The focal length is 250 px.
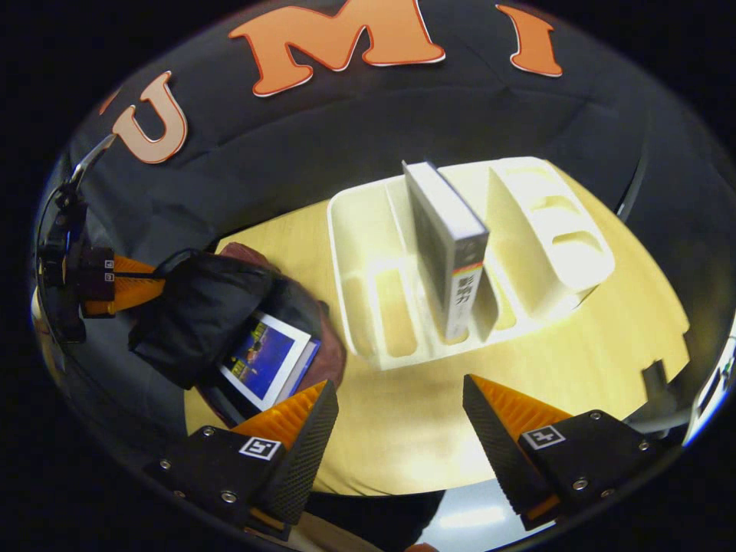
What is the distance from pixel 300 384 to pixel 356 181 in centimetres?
52.8

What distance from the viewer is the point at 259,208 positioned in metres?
0.608

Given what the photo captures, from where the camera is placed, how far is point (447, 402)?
0.290m

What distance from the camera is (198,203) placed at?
518 millimetres

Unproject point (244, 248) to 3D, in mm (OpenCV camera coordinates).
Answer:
(-241, -61, 434)

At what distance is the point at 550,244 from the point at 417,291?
231 millimetres

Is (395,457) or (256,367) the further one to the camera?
(256,367)

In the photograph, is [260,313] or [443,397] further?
[260,313]

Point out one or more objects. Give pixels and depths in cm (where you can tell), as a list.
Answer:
- grey book [448, 253]
- bag [202, 314]: 28.2 cm
- bookshelf [371, 307]: 40.4 cm

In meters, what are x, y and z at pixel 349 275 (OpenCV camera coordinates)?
(-0.025, -0.001, 0.329)

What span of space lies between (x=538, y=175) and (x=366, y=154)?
0.374 meters

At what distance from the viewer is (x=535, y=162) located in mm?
274

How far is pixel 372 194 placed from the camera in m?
0.324

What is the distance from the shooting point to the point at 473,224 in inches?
6.64

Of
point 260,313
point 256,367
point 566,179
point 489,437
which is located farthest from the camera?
point 566,179

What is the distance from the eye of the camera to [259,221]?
65.0 centimetres

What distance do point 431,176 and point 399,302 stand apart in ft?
0.795

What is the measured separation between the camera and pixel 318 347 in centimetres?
33.9
